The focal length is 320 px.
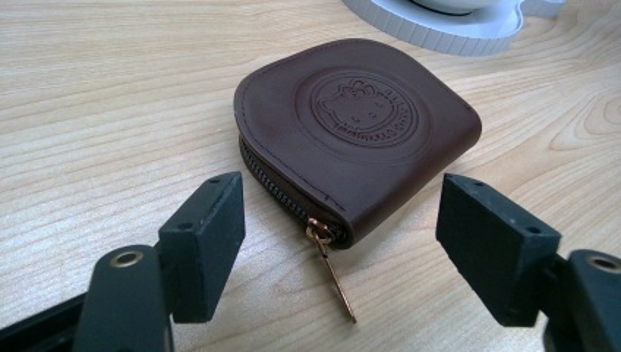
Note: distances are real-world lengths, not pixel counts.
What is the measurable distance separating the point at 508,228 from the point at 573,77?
0.896 feet

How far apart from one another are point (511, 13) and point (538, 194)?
200 millimetres

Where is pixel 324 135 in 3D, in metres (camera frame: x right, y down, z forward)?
(0.005, -0.016, 0.128)

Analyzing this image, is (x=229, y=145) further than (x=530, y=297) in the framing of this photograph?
Yes

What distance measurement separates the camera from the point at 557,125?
8.37 inches

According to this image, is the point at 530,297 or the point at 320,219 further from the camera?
the point at 320,219

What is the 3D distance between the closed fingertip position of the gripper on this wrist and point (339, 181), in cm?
0.7

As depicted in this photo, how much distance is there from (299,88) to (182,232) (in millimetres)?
92

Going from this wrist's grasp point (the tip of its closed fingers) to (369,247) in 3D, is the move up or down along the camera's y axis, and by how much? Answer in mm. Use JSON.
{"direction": "down", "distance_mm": 22}

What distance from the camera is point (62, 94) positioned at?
0.486ft

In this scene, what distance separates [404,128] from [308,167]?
0.164ft

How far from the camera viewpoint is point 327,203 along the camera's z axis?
0.367 ft

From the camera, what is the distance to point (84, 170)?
128mm

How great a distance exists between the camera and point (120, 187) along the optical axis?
5.00 inches

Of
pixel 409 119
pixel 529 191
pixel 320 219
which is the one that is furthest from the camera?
pixel 529 191

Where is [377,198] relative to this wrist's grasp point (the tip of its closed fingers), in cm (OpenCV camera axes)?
(1.5, 0.1, 0.4)

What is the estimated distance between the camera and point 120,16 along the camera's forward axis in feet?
0.63

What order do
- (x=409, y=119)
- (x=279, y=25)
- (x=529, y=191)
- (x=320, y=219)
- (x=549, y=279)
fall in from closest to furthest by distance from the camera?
(x=549, y=279), (x=320, y=219), (x=409, y=119), (x=529, y=191), (x=279, y=25)

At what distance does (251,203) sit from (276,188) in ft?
0.05

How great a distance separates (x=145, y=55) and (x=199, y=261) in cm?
15.5

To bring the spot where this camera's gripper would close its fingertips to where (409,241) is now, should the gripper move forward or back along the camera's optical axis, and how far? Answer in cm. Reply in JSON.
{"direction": "forward", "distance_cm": 2.5}

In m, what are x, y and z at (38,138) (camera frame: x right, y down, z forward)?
(-0.114, -0.016, 0.132)

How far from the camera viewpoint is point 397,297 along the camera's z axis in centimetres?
12.3

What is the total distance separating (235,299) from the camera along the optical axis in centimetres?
11.1

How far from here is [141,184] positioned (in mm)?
130

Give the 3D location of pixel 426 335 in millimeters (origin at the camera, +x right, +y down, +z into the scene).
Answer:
(43, 58, 116)

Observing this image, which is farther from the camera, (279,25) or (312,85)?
(279,25)
